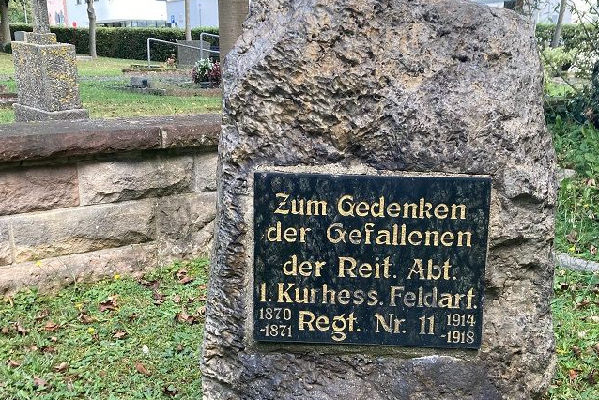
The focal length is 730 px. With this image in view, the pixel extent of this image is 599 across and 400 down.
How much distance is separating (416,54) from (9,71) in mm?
18043

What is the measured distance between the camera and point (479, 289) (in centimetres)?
245

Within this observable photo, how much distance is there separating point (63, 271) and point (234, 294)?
2.36m

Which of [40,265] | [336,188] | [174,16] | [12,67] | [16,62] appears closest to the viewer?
[336,188]

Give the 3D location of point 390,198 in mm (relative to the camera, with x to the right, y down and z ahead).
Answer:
(300, -4, 2402)

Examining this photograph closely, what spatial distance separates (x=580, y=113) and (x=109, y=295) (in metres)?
5.33

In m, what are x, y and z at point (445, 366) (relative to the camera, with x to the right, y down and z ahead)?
(0.51, 0.58, 2.49)

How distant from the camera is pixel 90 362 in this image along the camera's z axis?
3596 millimetres

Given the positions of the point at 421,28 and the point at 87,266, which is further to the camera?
the point at 87,266

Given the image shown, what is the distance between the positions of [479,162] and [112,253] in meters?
2.96

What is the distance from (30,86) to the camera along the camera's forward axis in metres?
9.30

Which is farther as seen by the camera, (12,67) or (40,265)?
(12,67)

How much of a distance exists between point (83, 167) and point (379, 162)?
2.57 m

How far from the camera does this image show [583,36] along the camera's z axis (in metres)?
7.77

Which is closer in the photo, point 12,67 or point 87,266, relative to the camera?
point 87,266

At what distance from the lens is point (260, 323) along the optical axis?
2.50m

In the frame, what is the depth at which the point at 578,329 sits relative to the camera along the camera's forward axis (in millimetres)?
3938

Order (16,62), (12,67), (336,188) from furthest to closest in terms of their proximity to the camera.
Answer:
(12,67) > (16,62) > (336,188)

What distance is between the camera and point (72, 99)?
30.2ft

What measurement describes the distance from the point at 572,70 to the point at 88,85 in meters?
10.1

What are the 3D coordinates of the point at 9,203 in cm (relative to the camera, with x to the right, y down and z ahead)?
(-165, 2, 423)

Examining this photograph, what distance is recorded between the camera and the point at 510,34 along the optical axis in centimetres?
245

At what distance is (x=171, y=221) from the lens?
16.1ft
